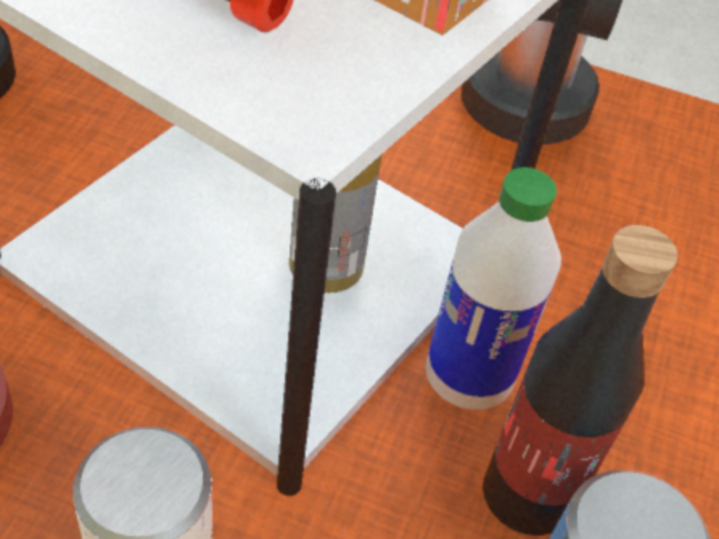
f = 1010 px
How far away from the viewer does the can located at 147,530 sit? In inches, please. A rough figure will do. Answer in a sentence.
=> It's roughly 18 in from the lens.
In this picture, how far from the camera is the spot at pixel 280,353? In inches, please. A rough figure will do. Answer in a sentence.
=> I'd estimate 27 in.
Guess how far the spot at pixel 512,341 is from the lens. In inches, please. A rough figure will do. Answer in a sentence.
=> It's 25 in away.
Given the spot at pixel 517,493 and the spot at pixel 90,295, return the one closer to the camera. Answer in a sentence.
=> That would be the spot at pixel 517,493.
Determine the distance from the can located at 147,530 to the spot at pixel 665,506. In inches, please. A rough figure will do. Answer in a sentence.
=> It's about 10 in.
